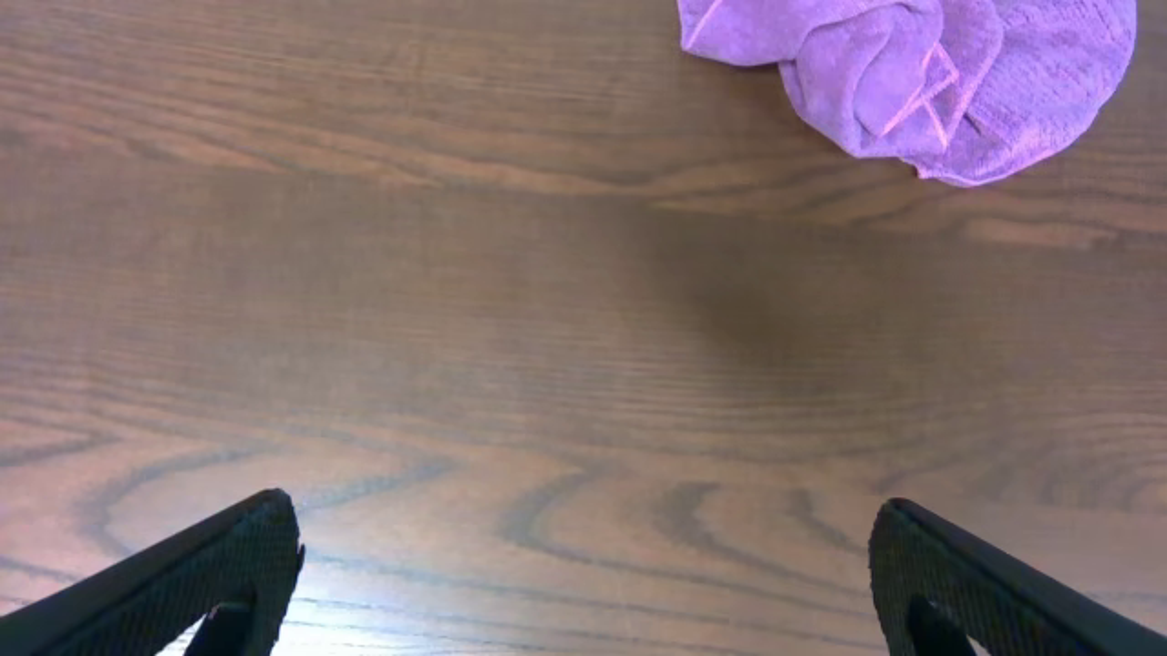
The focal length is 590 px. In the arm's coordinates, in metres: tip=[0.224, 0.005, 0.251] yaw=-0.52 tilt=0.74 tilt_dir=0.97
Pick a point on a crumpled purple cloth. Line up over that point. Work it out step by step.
Crumpled purple cloth: at (914, 73)
Spot straight below the gripper: (545, 522)
Error right in the picture ~ 0.239 m
Error up in the picture ~ 0.287 m
Picture right, in the arm's axes = (cos(yaw), sin(yaw)) = (cos(-0.52), sin(-0.52)) = (0.868, -0.497)
Picture up, in the arm's axes = (-sin(yaw), cos(yaw)) = (0.497, 0.868)
Move = error right * picture right + error up * picture up = 0.239 * (0.868, -0.497) + 0.287 * (0.497, 0.868) = (0.350, 0.130) m
New position = tip + move = (0.224, 0.005) + (0.350, 0.130) = (0.574, 0.135) m
Distance to move = sqrt(0.350**2 + 0.130**2) = 0.373 m
Lined up to begin with (within 0.02 m)? 0.373 >= 0.02, so no
